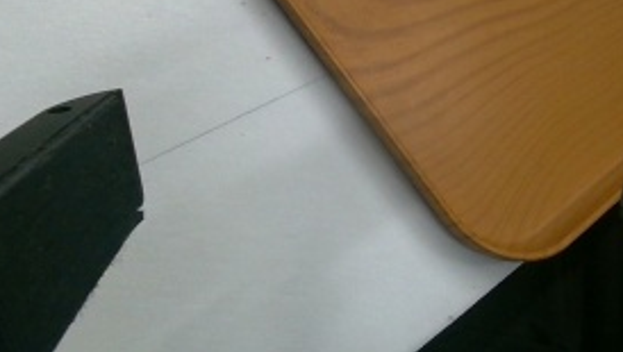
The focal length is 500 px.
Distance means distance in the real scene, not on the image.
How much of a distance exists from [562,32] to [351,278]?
165 millimetres

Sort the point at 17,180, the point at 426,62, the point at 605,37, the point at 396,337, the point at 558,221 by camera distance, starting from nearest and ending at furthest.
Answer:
the point at 17,180 → the point at 396,337 → the point at 558,221 → the point at 426,62 → the point at 605,37

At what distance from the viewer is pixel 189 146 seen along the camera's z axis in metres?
0.184

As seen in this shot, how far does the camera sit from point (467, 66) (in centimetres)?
21.5

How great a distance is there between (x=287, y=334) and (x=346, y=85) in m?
0.097

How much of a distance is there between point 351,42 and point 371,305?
110mm

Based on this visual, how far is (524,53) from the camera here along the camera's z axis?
0.735 ft

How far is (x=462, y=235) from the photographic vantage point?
0.585ft

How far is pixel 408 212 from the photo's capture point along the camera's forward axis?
0.619 feet

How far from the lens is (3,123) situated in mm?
175

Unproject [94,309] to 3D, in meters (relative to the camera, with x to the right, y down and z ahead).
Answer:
(-0.066, 0.041, 0.158)

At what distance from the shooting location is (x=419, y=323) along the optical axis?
173mm

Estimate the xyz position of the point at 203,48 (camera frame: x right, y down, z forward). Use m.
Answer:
(-0.043, -0.052, 0.201)

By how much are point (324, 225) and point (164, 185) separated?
0.058 metres

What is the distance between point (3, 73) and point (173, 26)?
0.063 metres

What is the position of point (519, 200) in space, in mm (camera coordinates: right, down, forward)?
(84, 10, 194)

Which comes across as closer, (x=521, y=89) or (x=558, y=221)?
(x=558, y=221)

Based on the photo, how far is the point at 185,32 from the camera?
0.664 feet

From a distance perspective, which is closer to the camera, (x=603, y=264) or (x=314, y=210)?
(x=314, y=210)

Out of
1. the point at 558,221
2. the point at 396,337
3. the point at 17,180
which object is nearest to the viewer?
the point at 17,180

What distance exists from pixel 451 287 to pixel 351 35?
0.368 feet

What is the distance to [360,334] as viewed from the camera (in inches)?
6.61

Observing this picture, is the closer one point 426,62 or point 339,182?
point 339,182
